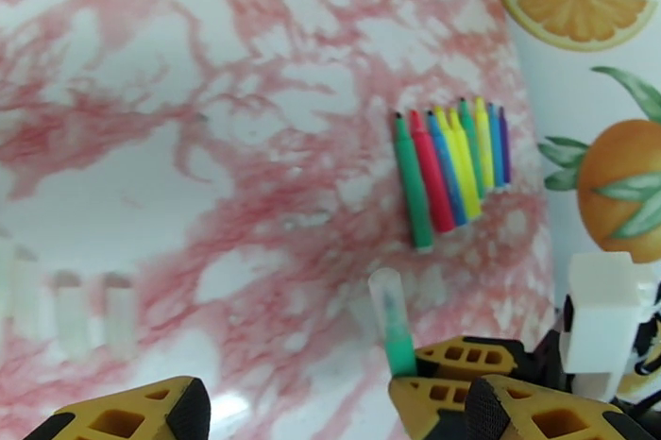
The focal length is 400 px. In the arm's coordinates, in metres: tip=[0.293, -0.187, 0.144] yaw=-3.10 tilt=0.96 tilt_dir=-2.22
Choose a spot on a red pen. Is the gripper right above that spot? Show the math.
Red pen: at (442, 217)
Spot straight below the gripper: (163, 332)
Offset right in the picture ≈ 0.250 m
Offset up in the picture ≈ 0.091 m
Picture right, in the arm's axes = (cos(yaw), sin(yaw)) = (cos(-3.10), sin(-3.10)) = (-0.999, -0.042)
Picture up, in the arm's axes = (-sin(yaw), cos(yaw)) = (0.042, -0.999)
Move = offset right × picture right + offset up × picture up = 0.250 × (-0.999, -0.042) + 0.091 × (0.042, -0.999) = (-0.246, -0.101) m
New position = tip + move = (0.293, -0.187) + (-0.246, -0.101) = (0.047, -0.288) m
Length of the move = √((-0.246)² + (-0.101)²) = 0.266 m
Lined up (within 0.02 m)? 0.266 ≥ 0.02, so no
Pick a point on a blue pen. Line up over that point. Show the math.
Blue pen: at (439, 143)
Spot straight below the gripper: (163, 332)
Offset right in the picture ≈ 0.245 m
Offset up in the picture ≈ 0.162 m
Picture right, in the arm's axes = (cos(yaw), sin(yaw)) = (cos(-3.10), sin(-3.10)) = (-0.999, -0.042)
Picture up, in the arm's axes = (-sin(yaw), cos(yaw)) = (0.042, -0.999)
Move = offset right × picture right + offset up × picture up = 0.245 × (-0.999, -0.042) + 0.162 × (0.042, -0.999) = (-0.238, -0.172) m
New position = tip + move = (0.293, -0.187) + (-0.238, -0.172) = (0.055, -0.359) m
Length of the move = √((-0.238)² + (-0.172)²) = 0.294 m
Already lined up (within 0.02 m)? 0.294 ≥ 0.02, so no
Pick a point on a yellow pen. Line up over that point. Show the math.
Yellow pen: at (470, 199)
Spot straight below the gripper: (163, 332)
Offset right in the picture ≈ 0.300 m
Offset up in the picture ≈ 0.115 m
Picture right, in the arm's axes = (cos(yaw), sin(yaw)) = (cos(-3.10), sin(-3.10)) = (-0.999, -0.042)
Picture up, in the arm's axes = (-sin(yaw), cos(yaw)) = (0.042, -0.999)
Move = offset right × picture right + offset up × picture up = 0.300 × (-0.999, -0.042) + 0.115 × (0.042, -0.999) = (-0.295, -0.127) m
New position = tip + move = (0.293, -0.187) + (-0.295, -0.127) = (-0.002, -0.314) m
Length of the move = √((-0.295)² + (-0.127)²) = 0.321 m
Already lined up (within 0.02 m)? 0.321 ≥ 0.02, so no
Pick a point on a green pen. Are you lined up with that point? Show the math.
Green pen: at (411, 173)
Spot straight below the gripper: (163, 332)
Offset right in the picture ≈ 0.200 m
Offset up in the picture ≈ 0.124 m
Picture right, in the arm's axes = (cos(yaw), sin(yaw)) = (cos(-3.10), sin(-3.10)) = (-0.999, -0.042)
Picture up, in the arm's axes = (-sin(yaw), cos(yaw)) = (0.042, -0.999)
Move = offset right × picture right + offset up × picture up = 0.200 × (-0.999, -0.042) + 0.124 × (0.042, -0.999) = (-0.195, -0.132) m
New position = tip + move = (0.293, -0.187) + (-0.195, -0.132) = (0.098, -0.319) m
Length of the move = √((-0.195)² + (-0.132)²) = 0.235 m
Lined up (within 0.02 m)? 0.235 ≥ 0.02, so no
